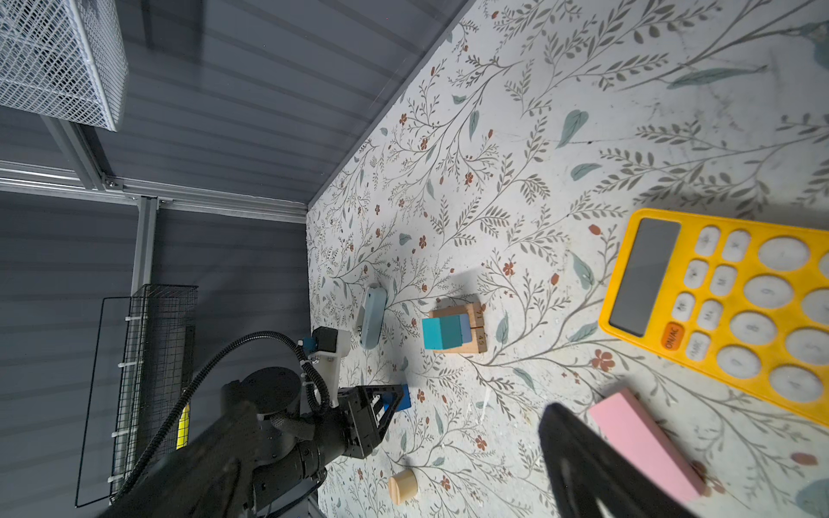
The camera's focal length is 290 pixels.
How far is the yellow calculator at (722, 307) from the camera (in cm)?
15.6
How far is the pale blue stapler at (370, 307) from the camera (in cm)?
46.4
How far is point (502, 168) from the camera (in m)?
0.31
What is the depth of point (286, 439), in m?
0.28
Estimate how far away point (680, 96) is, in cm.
19.5
